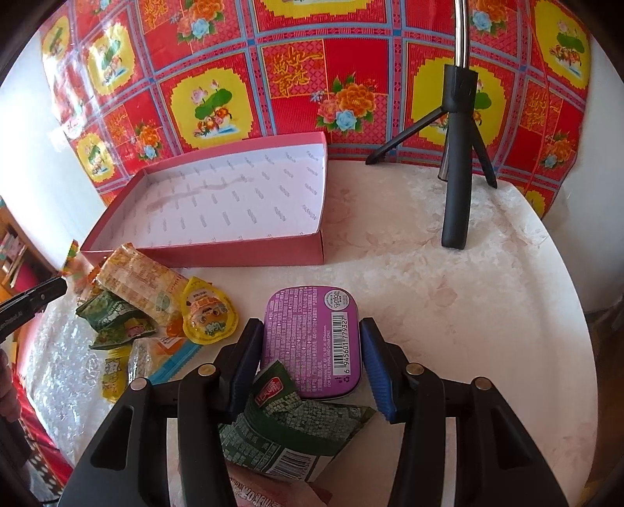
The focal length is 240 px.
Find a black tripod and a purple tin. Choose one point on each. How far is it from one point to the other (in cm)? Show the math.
Black tripod: at (462, 134), depth ≈ 14.7 cm
Purple tin: at (311, 323), depth ≈ 11.0 cm
Gap across the image ≈ 18.0 cm
Depth gap = 14.7 − 11.0 = 3.7 cm
Straight-line distance = √(gap across the image² + depth gap²) = √(18.0² + 3.7²) = 18.4 cm
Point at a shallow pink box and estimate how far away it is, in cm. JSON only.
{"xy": [243, 203], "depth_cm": 22.5}
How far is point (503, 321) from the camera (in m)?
0.123
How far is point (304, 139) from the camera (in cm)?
25.3
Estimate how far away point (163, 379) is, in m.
0.100
